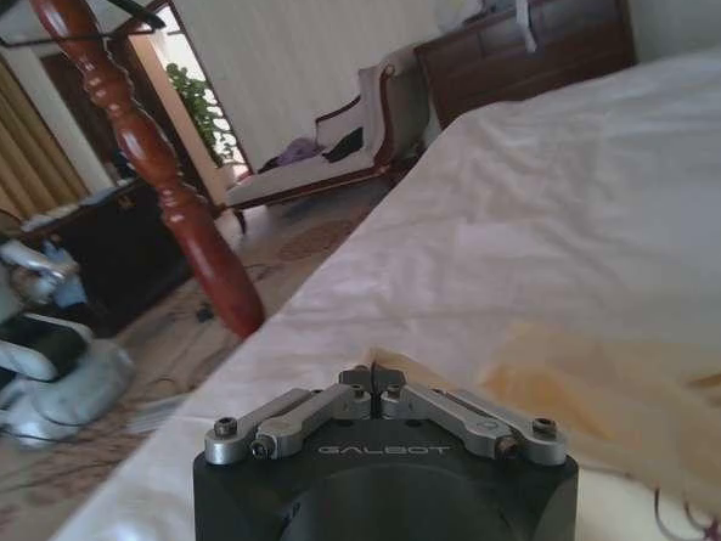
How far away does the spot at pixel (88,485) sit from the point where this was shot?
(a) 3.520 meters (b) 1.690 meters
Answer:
(b)
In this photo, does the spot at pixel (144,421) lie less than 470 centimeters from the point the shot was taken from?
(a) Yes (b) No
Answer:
(a)
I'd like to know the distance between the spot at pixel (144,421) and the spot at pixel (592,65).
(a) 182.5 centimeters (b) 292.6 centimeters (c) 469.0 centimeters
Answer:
(b)
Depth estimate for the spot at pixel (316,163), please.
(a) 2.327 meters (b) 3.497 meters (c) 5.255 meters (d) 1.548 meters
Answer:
(b)
